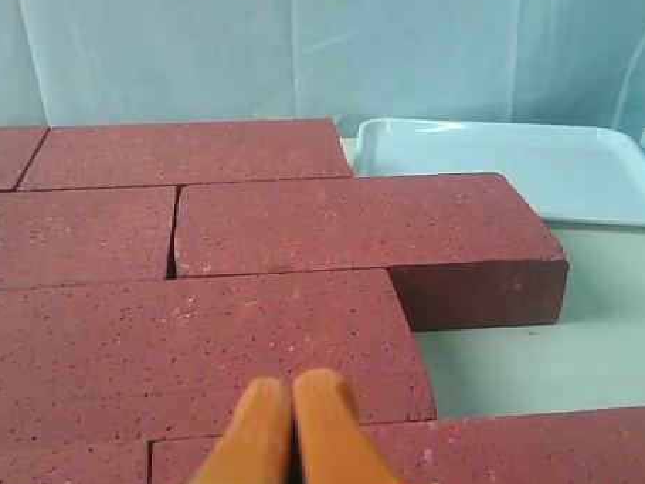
Is pixel 567,117 in excess of 30 cm from the lens? True or false? True
Out of pixel 389,102 and pixel 48,192, which is closer in? pixel 48,192
I'd like the distance from the camera to pixel 362,391. (in centimeters) Digits only. 31.9
How far from the camera would you say pixel 597,146 is? (in centimeters) Digits only. 68.6
Pixel 604,117 is how far from the camera? (in centimeters) Digits only. 74.2
Let me know the depth of pixel 485,92. (in centimeters) Digits only. 71.5
how far is it pixel 389,102 to pixel 362,391
(in centimeters) Digits only. 44.8
